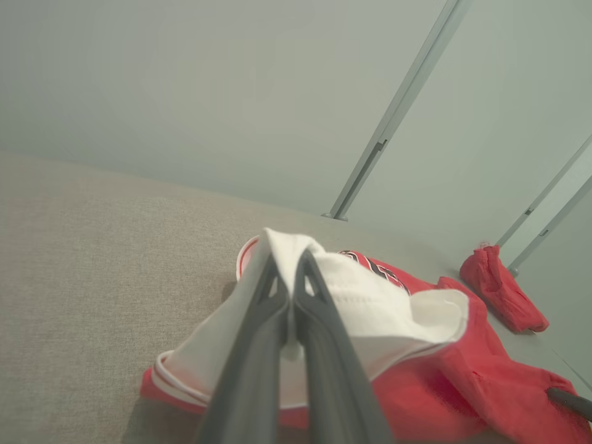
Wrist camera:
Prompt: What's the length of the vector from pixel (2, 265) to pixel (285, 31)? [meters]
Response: 0.608

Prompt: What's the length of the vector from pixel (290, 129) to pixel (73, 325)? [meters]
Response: 0.632

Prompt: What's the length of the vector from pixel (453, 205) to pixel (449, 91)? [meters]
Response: 0.445

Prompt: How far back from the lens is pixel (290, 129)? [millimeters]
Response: 732

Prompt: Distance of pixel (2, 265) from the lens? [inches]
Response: 7.6

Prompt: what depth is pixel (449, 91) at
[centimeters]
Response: 83.0

